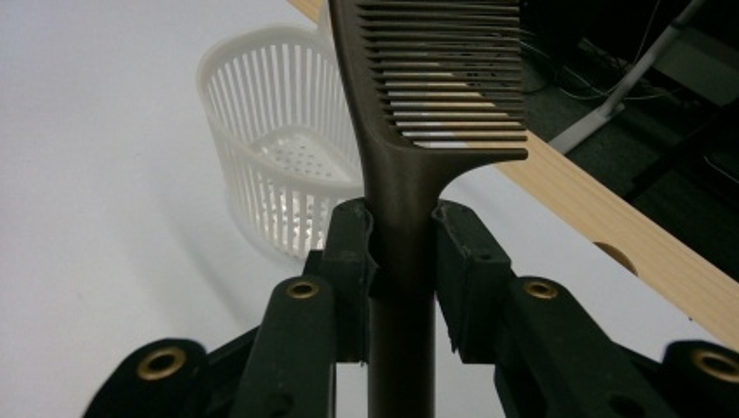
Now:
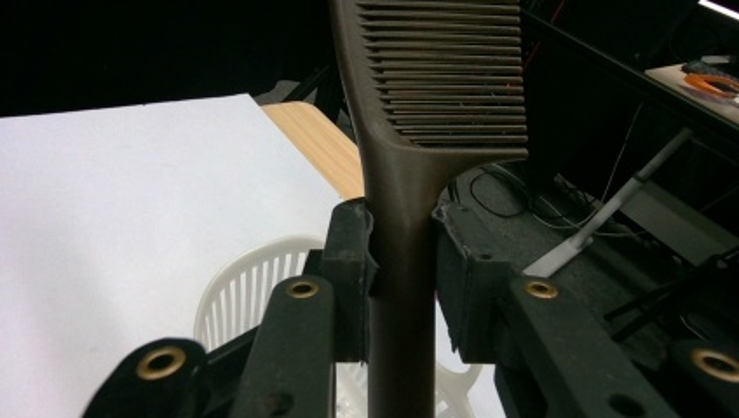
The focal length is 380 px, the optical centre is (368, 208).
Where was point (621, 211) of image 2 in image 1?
[654, 68]
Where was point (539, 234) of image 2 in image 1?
[565, 107]
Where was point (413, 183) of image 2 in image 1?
moved
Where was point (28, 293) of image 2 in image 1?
[78, 121]
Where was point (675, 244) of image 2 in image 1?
[713, 95]
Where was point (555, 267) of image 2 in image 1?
[581, 137]
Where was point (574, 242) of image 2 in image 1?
[602, 111]
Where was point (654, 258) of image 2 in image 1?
[693, 119]
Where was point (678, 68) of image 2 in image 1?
out of view
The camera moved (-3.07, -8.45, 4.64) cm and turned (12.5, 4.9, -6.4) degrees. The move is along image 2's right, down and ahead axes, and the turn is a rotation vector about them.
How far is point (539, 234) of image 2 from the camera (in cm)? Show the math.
Same point in image 1: (565, 107)
Lens distortion: small
With the camera's turn undone = (565, 107) rotated by (-12.5, -4.9, 6.4) degrees = (526, 213)
Disparity in y = 213 - 234 = -21 px
Pixels from centre = 213 - 208 = 5 px
Depth = (focal length × move down - pixels from centre × move ahead) / disparity = (380 × (-8.45) - 5 × 4.64) / (-21) = (-3211 - 23.2) / (-21) = -3234.2 / (-21) = 154.0 cm
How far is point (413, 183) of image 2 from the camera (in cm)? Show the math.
Same point in image 1: it moved, so can't triangulate
Estimated depth ≈ 9.3 cm
